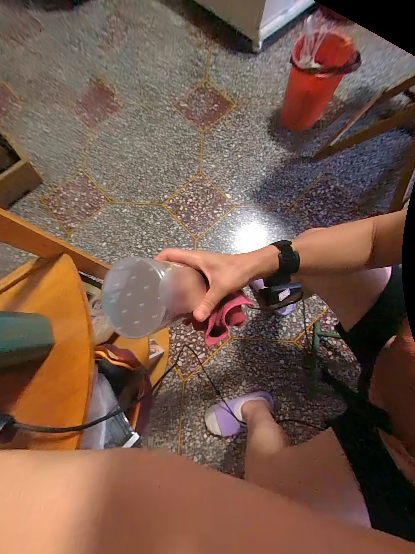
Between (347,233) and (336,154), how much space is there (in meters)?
0.913

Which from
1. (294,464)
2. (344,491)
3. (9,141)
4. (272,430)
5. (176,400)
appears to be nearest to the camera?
(344,491)

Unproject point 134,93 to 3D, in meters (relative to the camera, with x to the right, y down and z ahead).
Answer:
(-0.384, -0.964, 1.068)

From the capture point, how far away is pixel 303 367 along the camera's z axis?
2.660 feet

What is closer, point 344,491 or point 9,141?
point 344,491

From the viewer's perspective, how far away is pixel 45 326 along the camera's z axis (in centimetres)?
27.5

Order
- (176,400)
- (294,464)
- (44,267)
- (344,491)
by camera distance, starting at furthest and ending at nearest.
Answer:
(176,400) → (294,464) → (344,491) → (44,267)

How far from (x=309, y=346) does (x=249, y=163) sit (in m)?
0.890

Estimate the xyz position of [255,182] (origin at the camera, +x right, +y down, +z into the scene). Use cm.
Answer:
(23.3, -45.7, 98.4)

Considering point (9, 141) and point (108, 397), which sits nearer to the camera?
point (108, 397)

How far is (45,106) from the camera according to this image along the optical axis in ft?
3.638

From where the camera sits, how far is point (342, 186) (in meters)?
0.958

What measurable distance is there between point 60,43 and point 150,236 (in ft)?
3.908

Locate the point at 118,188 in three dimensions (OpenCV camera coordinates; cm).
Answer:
(-44.8, -44.3, 102.1)

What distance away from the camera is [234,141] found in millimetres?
1049

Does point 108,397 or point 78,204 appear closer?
point 108,397

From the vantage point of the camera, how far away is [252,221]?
948 mm

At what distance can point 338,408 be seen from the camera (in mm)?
753

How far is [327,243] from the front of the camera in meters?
0.320

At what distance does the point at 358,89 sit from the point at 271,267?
1432 mm

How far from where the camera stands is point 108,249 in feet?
3.137

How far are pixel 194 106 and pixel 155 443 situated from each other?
1.570 metres

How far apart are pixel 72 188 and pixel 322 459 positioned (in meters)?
1.357
